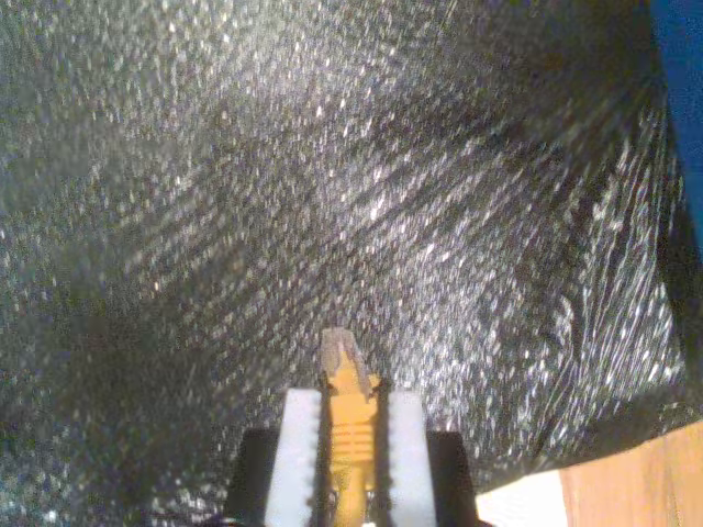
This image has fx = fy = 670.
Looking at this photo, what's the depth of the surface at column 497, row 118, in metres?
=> 0.366 metres
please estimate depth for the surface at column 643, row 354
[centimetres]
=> 37.4 centimetres
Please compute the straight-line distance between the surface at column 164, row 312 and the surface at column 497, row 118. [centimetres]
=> 20.8 centimetres
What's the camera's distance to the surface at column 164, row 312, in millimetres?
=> 358 millimetres
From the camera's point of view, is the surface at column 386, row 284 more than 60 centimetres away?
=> No
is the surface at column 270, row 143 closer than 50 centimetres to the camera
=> Yes
